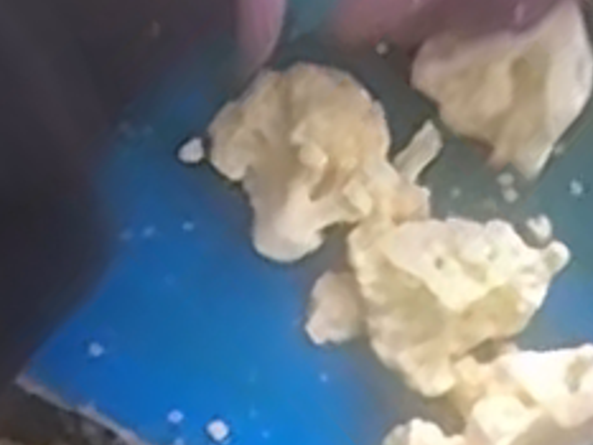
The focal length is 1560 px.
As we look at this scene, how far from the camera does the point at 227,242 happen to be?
39.8cm

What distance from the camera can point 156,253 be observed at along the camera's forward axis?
0.396 metres

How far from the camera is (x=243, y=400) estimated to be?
1.277ft

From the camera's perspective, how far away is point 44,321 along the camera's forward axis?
0.331m

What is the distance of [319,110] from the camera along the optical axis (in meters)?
0.364

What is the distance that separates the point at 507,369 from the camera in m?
0.365

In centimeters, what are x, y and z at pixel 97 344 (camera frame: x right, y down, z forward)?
(-4.9, 3.0, 39.1)

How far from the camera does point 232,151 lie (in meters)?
0.384

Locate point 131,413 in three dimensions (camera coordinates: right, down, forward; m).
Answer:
(-0.041, 0.047, 0.388)

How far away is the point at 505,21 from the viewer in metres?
0.343

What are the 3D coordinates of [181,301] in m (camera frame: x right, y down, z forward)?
(-0.029, 0.020, 0.394)

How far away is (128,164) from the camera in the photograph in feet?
1.321

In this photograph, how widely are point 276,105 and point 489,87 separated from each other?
0.053 m

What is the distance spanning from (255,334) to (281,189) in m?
0.041
